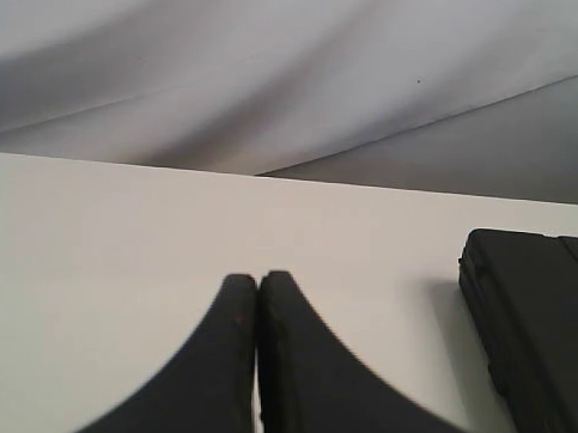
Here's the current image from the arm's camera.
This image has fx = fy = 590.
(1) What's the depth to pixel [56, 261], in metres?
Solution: roughly 0.516 metres
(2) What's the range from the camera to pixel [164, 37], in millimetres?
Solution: roughly 862 millimetres
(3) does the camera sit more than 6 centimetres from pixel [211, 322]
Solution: yes
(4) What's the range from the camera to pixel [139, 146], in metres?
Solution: roughly 0.951 metres
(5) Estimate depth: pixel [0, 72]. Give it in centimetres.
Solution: roughly 90.0 centimetres
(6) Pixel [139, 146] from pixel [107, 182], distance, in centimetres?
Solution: roughly 29.5 centimetres
